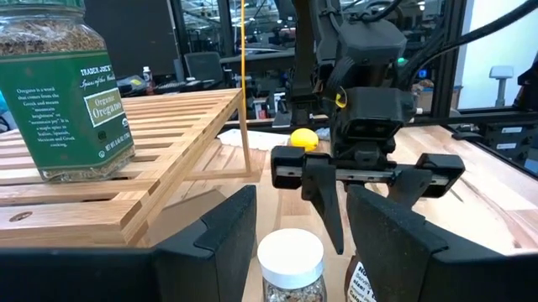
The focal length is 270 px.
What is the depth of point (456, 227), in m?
0.347
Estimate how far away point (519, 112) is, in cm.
69.2
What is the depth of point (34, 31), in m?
0.136
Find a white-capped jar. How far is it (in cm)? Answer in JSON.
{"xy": [290, 248], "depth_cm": 19.0}
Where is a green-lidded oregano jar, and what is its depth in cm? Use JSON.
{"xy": [59, 88], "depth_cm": 14.2}
